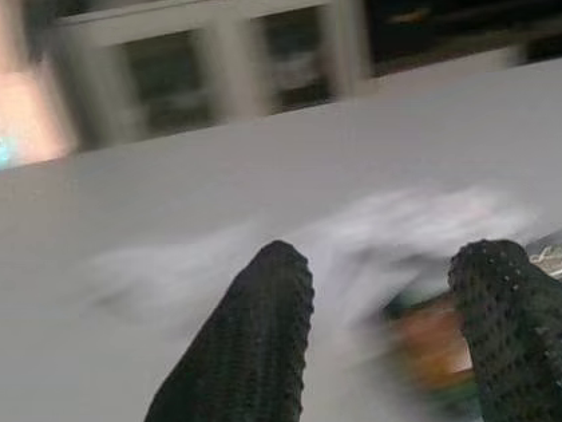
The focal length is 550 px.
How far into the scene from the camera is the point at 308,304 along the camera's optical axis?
0.093 m

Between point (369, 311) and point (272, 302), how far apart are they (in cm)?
17.1

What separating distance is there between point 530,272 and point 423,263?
0.646ft

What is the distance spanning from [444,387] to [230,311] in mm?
138

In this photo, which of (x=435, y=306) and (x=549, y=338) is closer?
(x=549, y=338)

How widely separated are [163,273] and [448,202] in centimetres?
16.5

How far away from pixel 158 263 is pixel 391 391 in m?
0.179

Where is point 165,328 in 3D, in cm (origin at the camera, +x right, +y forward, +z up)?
(-5.6, 27.0, -5.7)

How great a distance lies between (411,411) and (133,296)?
17.3cm

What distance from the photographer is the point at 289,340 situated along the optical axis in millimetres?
75

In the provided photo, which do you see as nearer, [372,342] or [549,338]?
[549,338]

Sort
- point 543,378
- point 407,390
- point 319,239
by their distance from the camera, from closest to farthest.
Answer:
point 543,378, point 407,390, point 319,239

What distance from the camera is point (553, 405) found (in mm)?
60

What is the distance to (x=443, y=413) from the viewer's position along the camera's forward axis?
184mm

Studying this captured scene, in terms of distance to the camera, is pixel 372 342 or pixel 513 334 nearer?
pixel 513 334

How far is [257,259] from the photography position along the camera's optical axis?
0.096 meters

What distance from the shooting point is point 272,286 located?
83 mm

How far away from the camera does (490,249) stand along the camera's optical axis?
8.6cm

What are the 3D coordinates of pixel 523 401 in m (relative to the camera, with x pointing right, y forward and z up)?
(0.031, 0.067, -0.025)

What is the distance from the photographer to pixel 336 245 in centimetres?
27.3

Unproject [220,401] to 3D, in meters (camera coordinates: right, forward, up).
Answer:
(-0.007, 0.063, -0.022)

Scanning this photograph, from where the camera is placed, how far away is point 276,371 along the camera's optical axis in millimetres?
68

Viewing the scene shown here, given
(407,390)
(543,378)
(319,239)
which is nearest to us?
(543,378)
